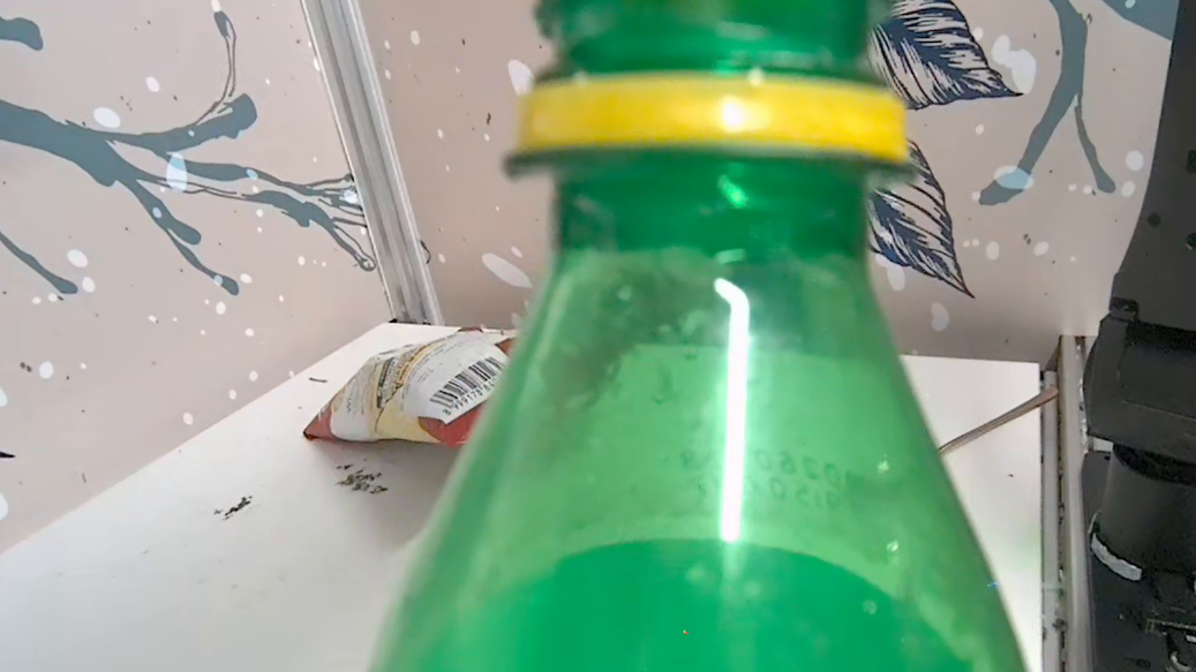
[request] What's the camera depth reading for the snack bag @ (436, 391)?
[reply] 50.5cm
